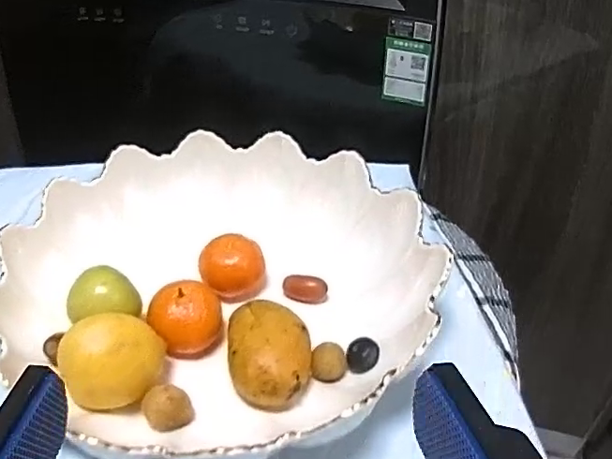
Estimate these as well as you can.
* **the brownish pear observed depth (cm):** 30.7
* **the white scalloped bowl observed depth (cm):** 42.3
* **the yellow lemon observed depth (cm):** 29.4
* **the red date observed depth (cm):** 38.1
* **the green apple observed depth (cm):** 34.2
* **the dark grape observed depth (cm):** 32.4
